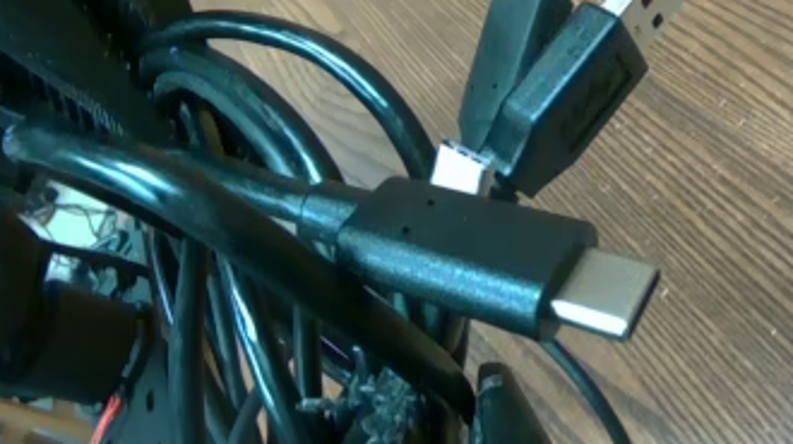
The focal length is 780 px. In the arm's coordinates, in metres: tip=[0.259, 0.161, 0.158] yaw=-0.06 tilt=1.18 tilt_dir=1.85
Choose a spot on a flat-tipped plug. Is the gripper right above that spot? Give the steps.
Flat-tipped plug: pixel (522, 262)
Where the gripper would land: below the picture
Offset right in the picture ≈ 0.011 m
Offset up in the picture ≈ 0.014 m
Picture right, in the arm's axes = (cos(yaw), sin(yaw)) = (cos(-0.06), sin(-0.06)) = (0.998, -0.060)
Picture up, in the arm's axes = (-sin(yaw), cos(yaw)) = (0.060, 0.998)
Move = offset right × picture right + offset up × picture up = 0.011 × (0.998, -0.060) + 0.014 × (0.060, 0.998) = (0.012, 0.013) m
New position = tip + move = (0.259, 0.161) + (0.012, 0.013) = (0.271, 0.174) m
Length of the move = √(0.012² + 0.013²) = 0.018 m
Lined up (within 0.02 m)? 0.018 < 0.02, so yes
